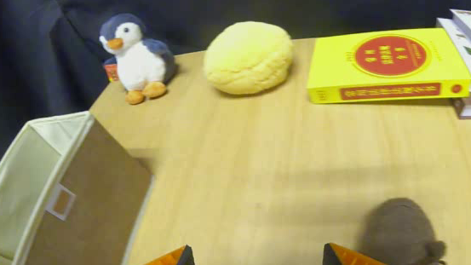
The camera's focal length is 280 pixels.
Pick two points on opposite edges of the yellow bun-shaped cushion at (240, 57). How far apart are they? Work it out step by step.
Real size ~ 15.4 cm
Edges: (204, 57), (291, 57)
Size in the image = 291 - 204 = 87 px
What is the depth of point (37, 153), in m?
0.379
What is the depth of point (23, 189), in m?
0.342
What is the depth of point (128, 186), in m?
0.376
